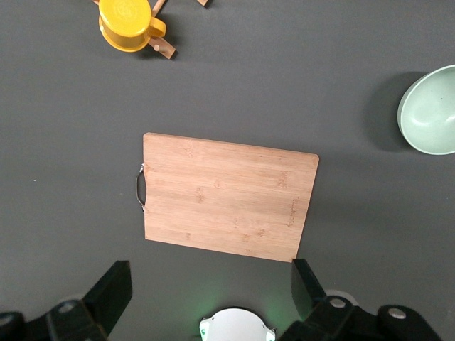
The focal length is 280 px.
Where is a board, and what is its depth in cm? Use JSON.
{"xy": [223, 197], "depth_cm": 54.9}
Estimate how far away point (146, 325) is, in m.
0.714
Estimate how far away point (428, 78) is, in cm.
42.6
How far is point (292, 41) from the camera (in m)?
0.452
